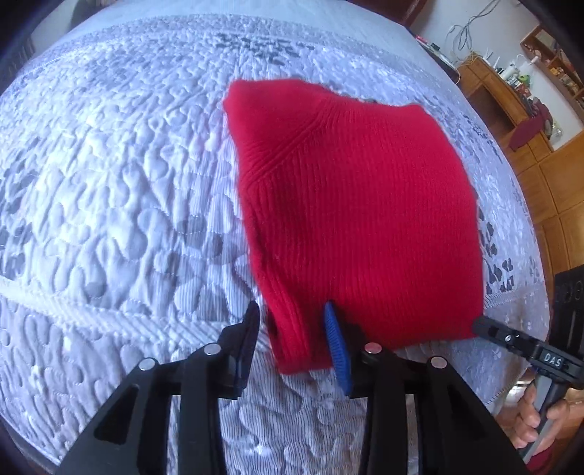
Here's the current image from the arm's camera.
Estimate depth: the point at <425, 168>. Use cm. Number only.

14.8

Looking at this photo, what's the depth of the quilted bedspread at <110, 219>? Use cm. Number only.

11.7

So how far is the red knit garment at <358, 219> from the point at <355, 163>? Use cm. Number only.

3.9

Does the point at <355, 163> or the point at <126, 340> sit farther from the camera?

point at <355, 163>

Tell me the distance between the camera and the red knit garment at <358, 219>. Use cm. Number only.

13.2

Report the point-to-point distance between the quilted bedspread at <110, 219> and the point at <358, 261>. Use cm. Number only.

16.7

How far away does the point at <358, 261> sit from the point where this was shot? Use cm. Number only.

12.8

